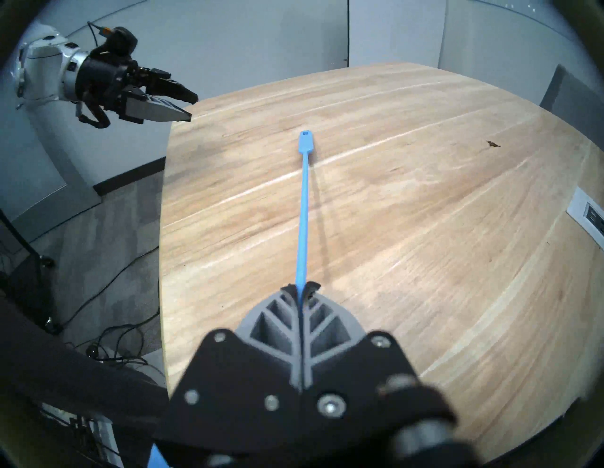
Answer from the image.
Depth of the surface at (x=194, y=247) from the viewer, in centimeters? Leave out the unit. 24.3
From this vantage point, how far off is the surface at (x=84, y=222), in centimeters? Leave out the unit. 144.9
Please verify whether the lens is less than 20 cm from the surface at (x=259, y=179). no
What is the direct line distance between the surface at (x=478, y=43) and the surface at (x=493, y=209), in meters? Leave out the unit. 2.763
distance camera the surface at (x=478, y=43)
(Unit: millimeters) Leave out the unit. 1693
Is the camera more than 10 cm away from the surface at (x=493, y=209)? yes
